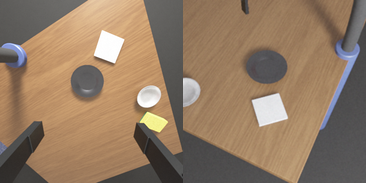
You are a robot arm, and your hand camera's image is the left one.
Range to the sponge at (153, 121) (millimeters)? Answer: 440 mm
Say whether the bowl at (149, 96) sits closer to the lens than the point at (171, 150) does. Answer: Yes
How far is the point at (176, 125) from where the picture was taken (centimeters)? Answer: 134.5 cm
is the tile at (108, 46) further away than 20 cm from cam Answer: Yes
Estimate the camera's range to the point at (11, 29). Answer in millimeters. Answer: 897 mm
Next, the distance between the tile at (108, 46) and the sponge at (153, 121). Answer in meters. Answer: 0.425 m
